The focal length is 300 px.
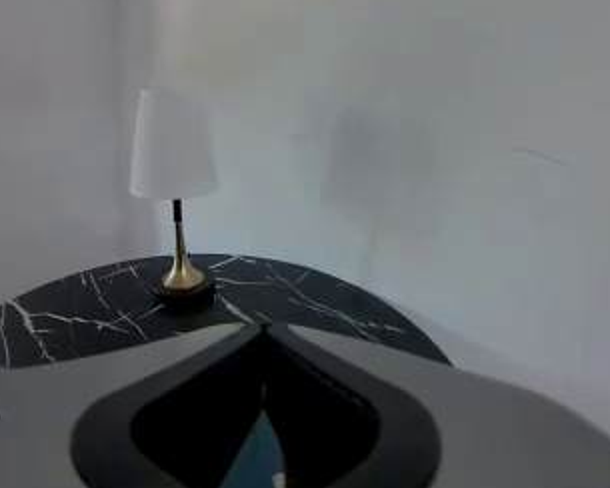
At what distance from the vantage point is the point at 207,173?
477mm

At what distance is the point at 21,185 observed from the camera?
3.590 ft

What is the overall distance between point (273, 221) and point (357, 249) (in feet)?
0.775

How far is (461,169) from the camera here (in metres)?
0.447

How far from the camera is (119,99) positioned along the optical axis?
1.227 m

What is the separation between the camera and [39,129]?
106.9 centimetres

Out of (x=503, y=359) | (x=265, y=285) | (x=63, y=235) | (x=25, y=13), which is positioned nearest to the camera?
(x=503, y=359)

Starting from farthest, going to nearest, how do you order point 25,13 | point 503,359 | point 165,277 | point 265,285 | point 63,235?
point 63,235
point 25,13
point 265,285
point 165,277
point 503,359

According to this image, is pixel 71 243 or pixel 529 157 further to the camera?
pixel 71 243

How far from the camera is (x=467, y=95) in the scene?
1.317 feet

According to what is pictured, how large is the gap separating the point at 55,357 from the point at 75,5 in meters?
1.638

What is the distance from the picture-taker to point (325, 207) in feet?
2.086

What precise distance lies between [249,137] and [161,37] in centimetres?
62.9

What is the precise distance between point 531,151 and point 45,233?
75.02 inches

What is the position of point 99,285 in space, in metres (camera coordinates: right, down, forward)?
(-0.424, 0.101, 0.557)

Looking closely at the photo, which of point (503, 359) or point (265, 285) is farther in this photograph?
point (265, 285)

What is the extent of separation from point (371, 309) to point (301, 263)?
0.710 ft

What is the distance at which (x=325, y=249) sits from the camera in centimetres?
66.8

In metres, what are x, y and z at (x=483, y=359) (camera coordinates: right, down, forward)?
(0.318, 0.215, 0.512)

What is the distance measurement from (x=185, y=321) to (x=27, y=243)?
1.403 metres

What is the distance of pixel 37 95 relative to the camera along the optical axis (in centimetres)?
99.9

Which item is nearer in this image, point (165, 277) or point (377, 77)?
point (377, 77)

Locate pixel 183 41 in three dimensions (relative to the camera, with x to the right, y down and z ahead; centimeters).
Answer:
(-39.2, -64.7, 78.2)
